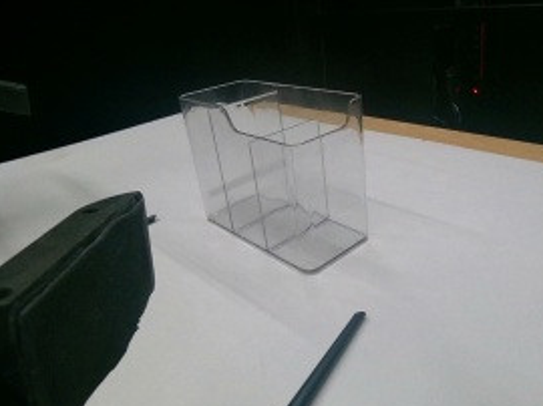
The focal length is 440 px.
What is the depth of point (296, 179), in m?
0.246
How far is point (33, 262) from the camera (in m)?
0.064
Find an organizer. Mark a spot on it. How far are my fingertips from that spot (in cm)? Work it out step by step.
Where the fingertips would meet: pixel (357, 210), depth ≈ 11.2 cm
Organizer: pixel (310, 121), depth ≈ 30.0 cm
Ahead = object depth − fingertip depth = 30.0 − 11.2 = 18.8 cm
Right of the fingertips ≈ -1.7 cm
Down from the fingertips ≈ -4.7 cm
Straight-line distance = √(ahead² + right² + down²) = √(18.8² + (-1.7)² + (-4.7)²) = 19.5 cm
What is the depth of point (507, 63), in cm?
175.6
